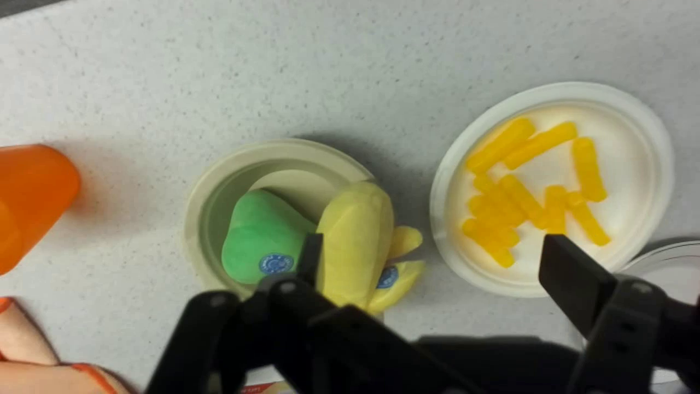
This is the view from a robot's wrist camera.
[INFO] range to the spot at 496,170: 30.1cm
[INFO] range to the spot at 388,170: 30.8cm
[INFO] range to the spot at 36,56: 27.3cm
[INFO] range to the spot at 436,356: 8.6cm
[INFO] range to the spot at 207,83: 28.1cm
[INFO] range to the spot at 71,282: 35.3cm
